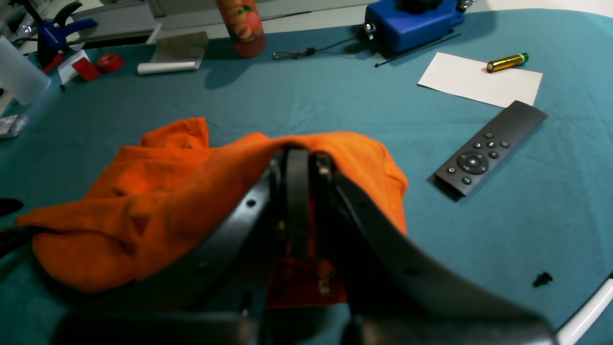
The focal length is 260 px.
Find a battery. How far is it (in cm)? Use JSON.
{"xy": [508, 62], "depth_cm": 36.4}
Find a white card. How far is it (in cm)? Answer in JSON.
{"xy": [479, 83], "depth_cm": 36.3}
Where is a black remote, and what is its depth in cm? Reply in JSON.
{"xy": [489, 155], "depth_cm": 29.6}
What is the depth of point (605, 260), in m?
0.240
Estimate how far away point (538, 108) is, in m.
0.332
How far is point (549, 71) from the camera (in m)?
0.358
